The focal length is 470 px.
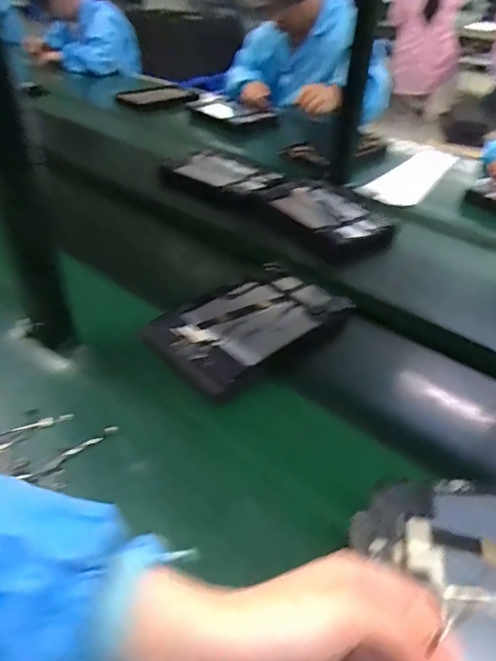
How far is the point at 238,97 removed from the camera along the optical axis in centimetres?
156.6

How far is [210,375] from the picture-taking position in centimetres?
53.8

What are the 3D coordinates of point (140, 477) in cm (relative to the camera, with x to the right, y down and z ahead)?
(-10.7, 14.6, 46.3)

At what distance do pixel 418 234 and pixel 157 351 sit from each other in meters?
0.658

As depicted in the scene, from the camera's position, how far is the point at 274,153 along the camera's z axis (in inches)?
54.06

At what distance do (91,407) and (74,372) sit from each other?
0.282 feet

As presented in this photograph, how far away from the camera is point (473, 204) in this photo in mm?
1001

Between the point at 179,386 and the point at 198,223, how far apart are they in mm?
635

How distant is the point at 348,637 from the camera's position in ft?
0.678

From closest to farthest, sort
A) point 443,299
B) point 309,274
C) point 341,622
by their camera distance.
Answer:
1. point 341,622
2. point 309,274
3. point 443,299

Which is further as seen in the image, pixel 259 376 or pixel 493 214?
pixel 493 214

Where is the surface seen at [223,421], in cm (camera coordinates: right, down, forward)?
(-2.7, 10.1, 51.5)

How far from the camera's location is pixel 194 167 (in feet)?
3.501

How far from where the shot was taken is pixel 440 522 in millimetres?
343

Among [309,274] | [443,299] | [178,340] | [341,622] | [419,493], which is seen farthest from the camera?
[443,299]

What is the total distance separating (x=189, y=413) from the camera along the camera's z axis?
50.9 centimetres

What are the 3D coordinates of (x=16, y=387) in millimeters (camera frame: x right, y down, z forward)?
(-291, 72, 585)

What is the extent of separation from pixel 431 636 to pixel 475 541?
12.3 centimetres

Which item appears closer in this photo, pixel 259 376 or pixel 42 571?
pixel 42 571

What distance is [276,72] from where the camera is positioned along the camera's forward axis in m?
1.627

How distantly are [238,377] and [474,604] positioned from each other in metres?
0.313

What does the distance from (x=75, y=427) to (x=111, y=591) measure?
302 mm

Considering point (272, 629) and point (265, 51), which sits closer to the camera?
point (272, 629)
